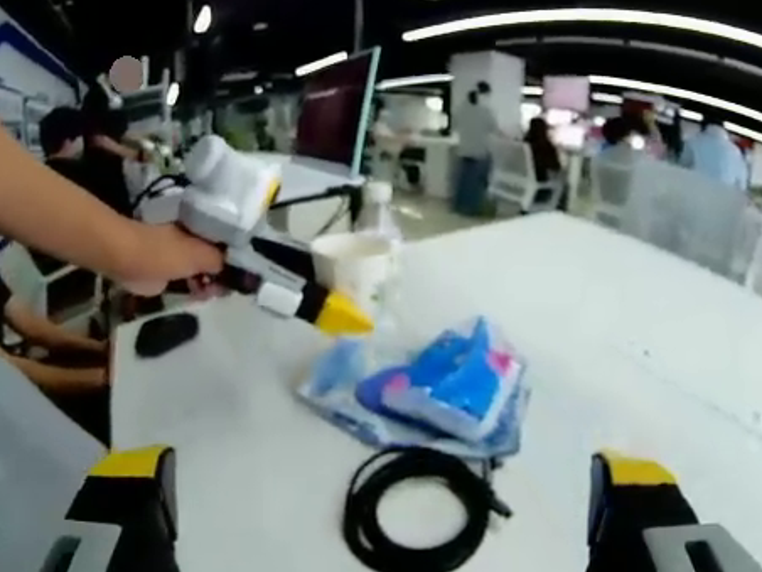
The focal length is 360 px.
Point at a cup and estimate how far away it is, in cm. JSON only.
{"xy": [354, 262], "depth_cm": 27.3}
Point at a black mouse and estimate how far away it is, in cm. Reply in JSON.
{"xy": [160, 334], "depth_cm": 40.9}
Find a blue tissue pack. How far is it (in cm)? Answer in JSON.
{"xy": [452, 397], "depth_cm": 29.1}
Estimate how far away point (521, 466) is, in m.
0.262
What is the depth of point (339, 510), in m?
0.235
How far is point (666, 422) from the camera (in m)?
0.271
